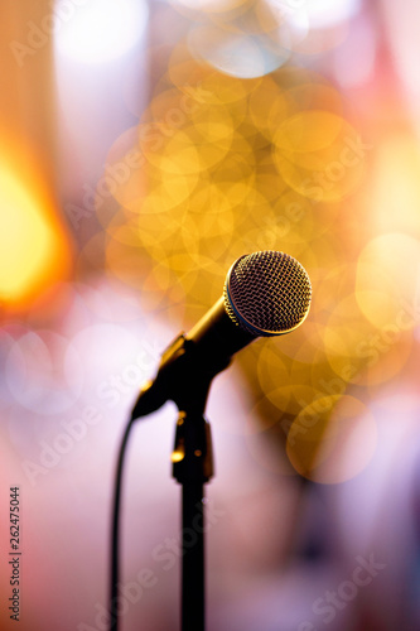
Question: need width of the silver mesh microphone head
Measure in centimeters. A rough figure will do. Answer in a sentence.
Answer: I'd put it at 5 cm.

